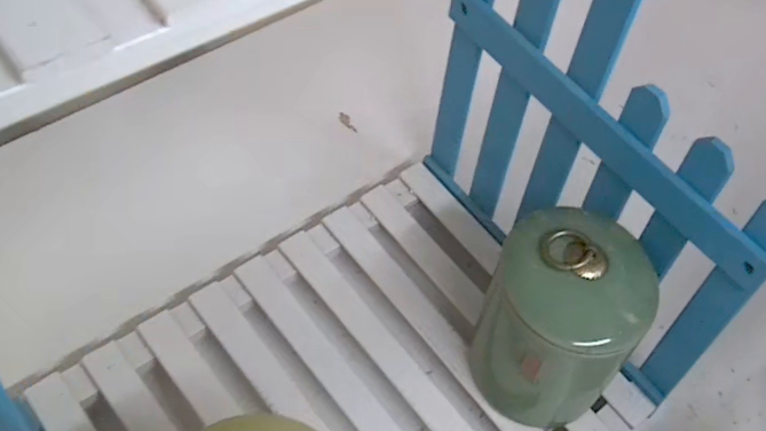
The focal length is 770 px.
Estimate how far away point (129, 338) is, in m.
0.411
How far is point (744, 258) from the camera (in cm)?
34.1
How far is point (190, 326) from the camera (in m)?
0.420
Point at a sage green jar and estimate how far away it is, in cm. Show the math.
Position in the image: (571, 303)
Edges: (529, 424), (602, 217)
Size in the image = √((602 - 529)² + (424 - 217)²) = 219 px
True size ≈ 10.7 cm
Depth = focal length · true size / size in the image = 770 · 10.7 / 219 = 37.6 cm
